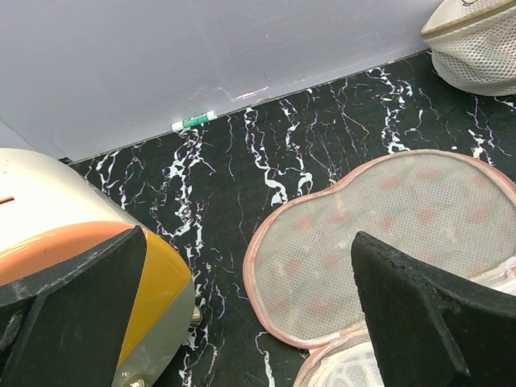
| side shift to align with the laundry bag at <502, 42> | 0.301 m right |
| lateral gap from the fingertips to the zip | 0.255 m right |
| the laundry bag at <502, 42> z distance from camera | 0.411 m |
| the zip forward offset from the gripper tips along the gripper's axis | 0.348 m |
